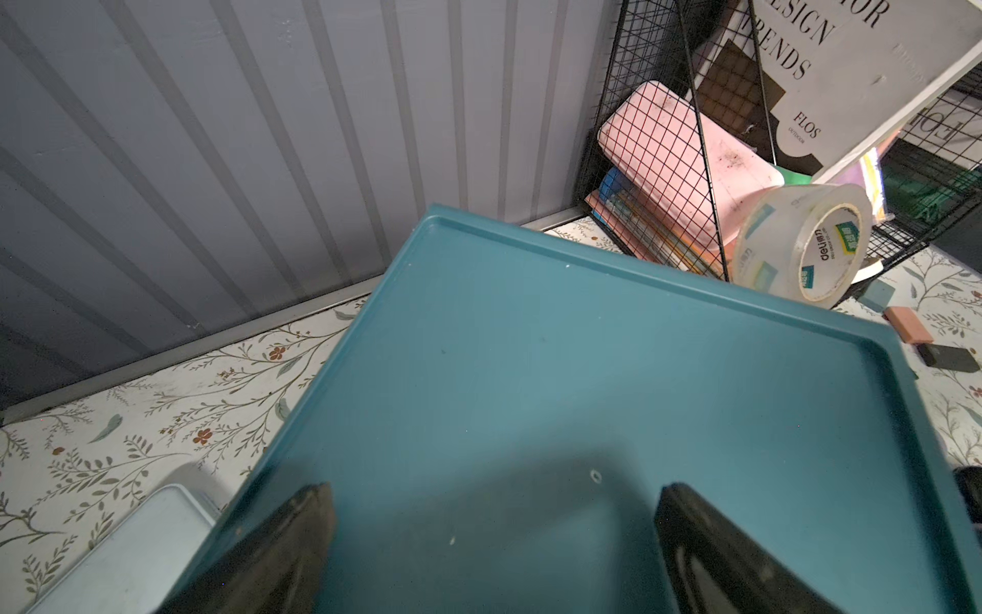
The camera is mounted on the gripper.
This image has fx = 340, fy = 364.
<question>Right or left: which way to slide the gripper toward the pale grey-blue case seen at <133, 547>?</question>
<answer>Confirmed: left.</answer>
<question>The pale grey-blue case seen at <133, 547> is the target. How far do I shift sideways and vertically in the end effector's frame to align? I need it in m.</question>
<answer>It's 0.264 m left and 0.176 m down.</answer>
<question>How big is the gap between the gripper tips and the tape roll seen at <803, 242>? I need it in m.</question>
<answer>0.332 m from the fingertips.</answer>
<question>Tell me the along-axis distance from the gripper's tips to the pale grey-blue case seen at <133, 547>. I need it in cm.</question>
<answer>8.8 cm.</answer>
